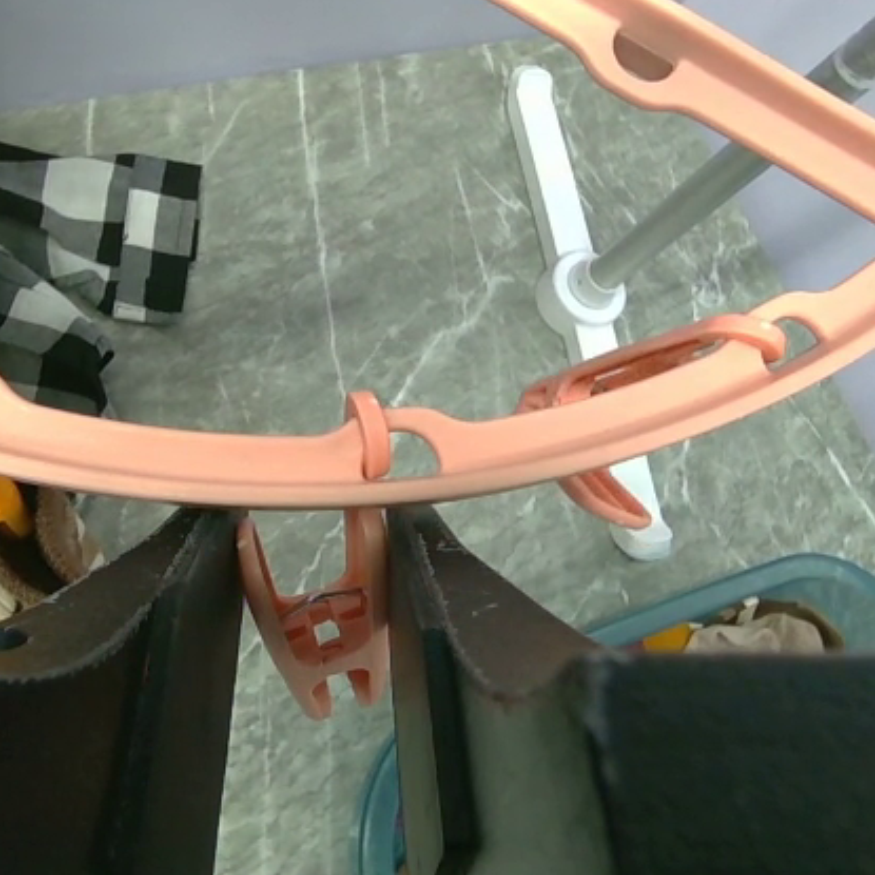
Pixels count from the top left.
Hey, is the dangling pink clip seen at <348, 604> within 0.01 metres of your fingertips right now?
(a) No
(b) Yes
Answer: (a) No
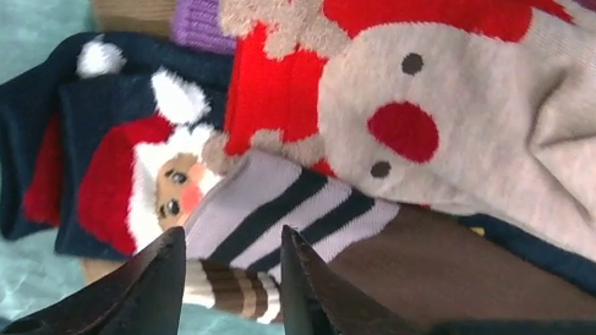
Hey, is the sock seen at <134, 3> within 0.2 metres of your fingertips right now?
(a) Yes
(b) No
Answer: (a) Yes
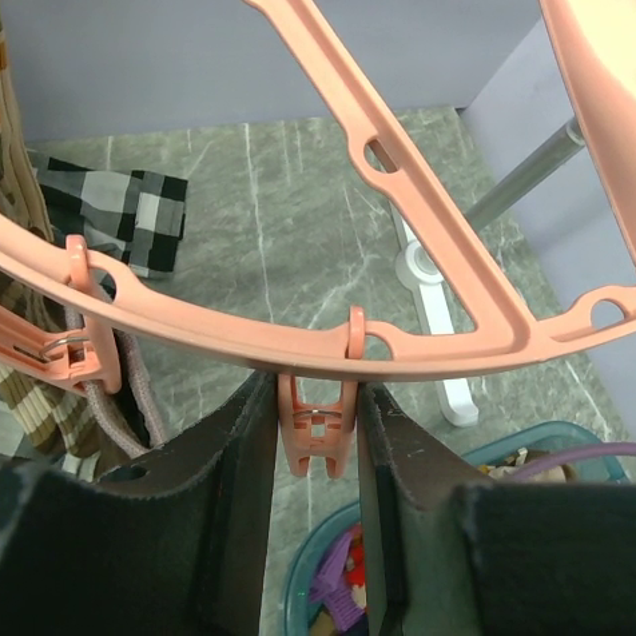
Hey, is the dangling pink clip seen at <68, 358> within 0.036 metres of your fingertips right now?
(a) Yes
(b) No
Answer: (b) No
